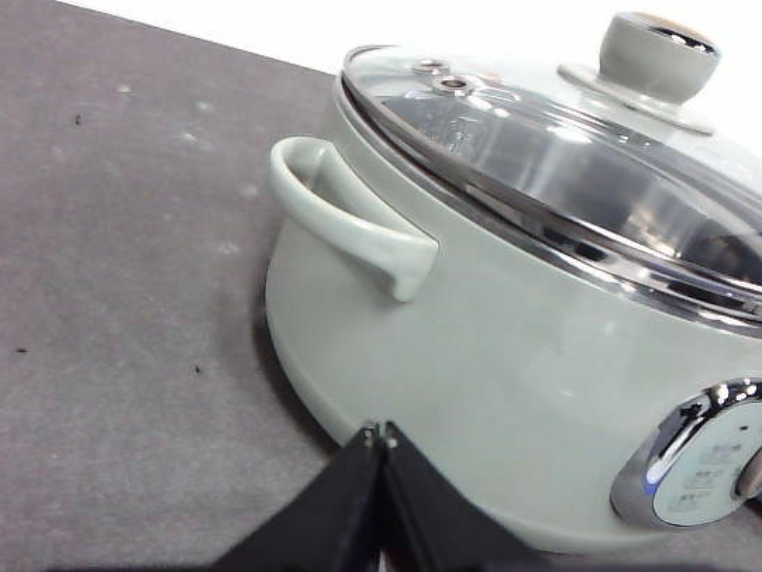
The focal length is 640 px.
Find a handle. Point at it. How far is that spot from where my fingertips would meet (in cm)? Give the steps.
Where the fingertips would meet: at (379, 442), depth: about 13.3 cm
Handle: at (383, 241), depth: about 19.5 cm
Ahead = object depth - fingertip depth = 19.5 - 13.3 = 6.2 cm
Right of the fingertips: about 0.1 cm
Down from the fingertips: about -4.9 cm
Total distance = sqrt(ahead^2 + right^2 + down^2) = sqrt(6.2^2 + 0.1^2 + (-4.9)^2) = 7.9 cm
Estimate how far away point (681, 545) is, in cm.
31.1
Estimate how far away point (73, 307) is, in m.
0.302
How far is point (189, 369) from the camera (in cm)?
29.5
